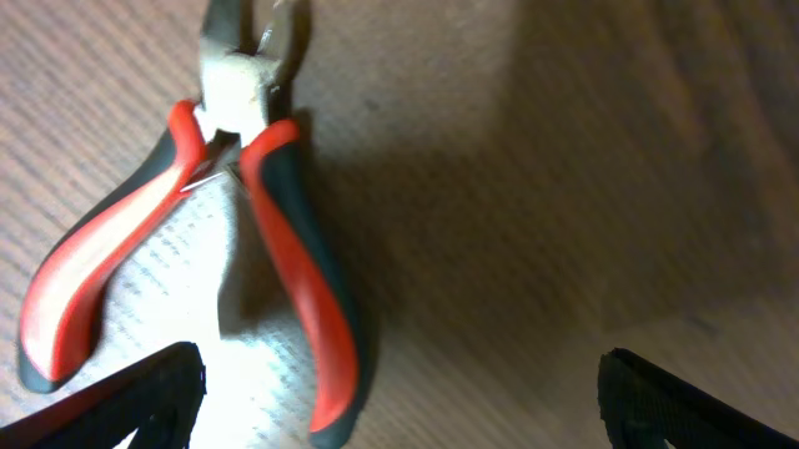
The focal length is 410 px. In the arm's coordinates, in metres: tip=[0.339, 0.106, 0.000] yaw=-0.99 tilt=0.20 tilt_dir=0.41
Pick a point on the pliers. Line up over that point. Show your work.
Pliers: pixel (245, 80)
Going straight down, the gripper lands at: (397, 341)
Offset right in the picture ≈ -0.031 m
Offset up in the picture ≈ 0.064 m
Picture right, in the arm's axes = (cos(yaw), sin(yaw)) = (cos(-0.99), sin(-0.99)) = (0.549, -0.836)
Picture up, in the arm's axes = (-sin(yaw), cos(yaw)) = (0.836, 0.549)
Move = offset right * picture right + offset up * picture up = -0.031 * (0.549, -0.836) + 0.064 * (0.836, 0.549) = (0.036, 0.061) m
Goal = tip + move = (0.339, 0.106) + (0.036, 0.061) = (0.375, 0.167) m
Distance to move = sqrt(0.036^2 + 0.061^2) = 0.071 m
Already lined up (within 0.02 m)? 0.071 >= 0.02, so no
